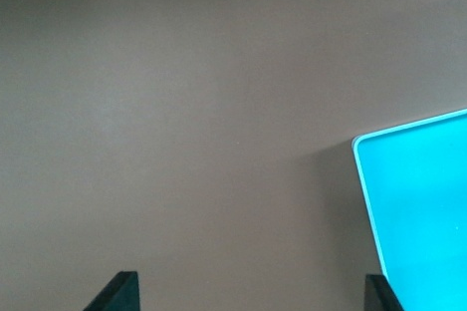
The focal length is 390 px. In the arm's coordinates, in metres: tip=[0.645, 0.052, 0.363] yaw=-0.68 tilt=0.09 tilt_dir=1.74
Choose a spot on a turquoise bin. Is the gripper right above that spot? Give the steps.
Turquoise bin: pixel (458, 220)
Where the gripper would land: (289, 171)
Error right in the image ≈ 0.229 m
Error up in the image ≈ -0.070 m
Image right, in the arm's axes = (cos(yaw), sin(yaw)) = (cos(-0.68), sin(-0.68)) = (0.778, -0.629)
Image up, in the arm's axes = (-sin(yaw), cos(yaw)) = (0.629, 0.778)
Move = error right · image right + error up · image up = 0.229 · (0.778, -0.629) + (-0.070) · (0.629, 0.778) = (0.134, -0.199) m
New position = tip + move = (0.645, 0.052) + (0.134, -0.199) = (0.779, -0.147) m
Distance to move = √(0.134² + (-0.199)²) = 0.240 m
Lined up (within 0.02 m)? 0.240 ≥ 0.02, so no
